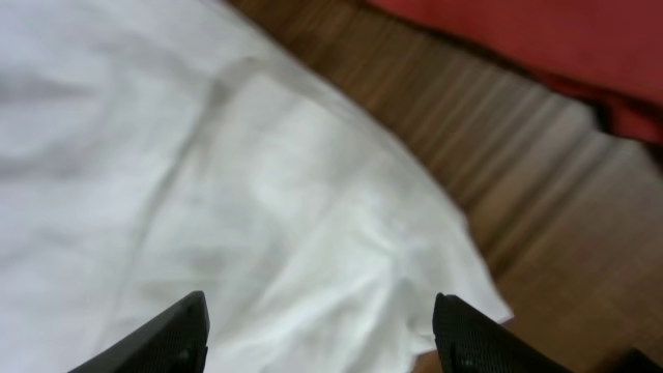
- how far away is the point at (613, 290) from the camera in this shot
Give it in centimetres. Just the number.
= 17.1
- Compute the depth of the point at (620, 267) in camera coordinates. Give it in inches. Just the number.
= 6.6
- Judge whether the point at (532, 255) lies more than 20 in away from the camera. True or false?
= False
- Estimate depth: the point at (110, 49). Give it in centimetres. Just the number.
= 15.0
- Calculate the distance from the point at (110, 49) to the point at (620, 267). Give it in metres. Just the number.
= 0.267
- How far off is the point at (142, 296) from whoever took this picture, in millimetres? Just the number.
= 176
